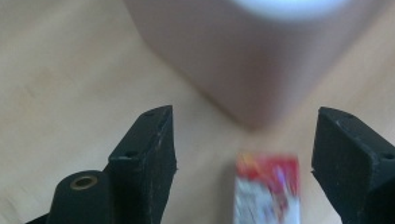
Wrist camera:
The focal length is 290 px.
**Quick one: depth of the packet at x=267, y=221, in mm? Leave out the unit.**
168

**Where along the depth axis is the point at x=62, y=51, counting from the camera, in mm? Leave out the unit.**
263

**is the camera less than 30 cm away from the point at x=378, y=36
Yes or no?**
yes

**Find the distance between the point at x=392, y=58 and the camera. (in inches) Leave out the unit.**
8.9

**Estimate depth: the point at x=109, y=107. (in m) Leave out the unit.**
0.236

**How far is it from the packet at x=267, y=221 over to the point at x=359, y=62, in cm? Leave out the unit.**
15.0

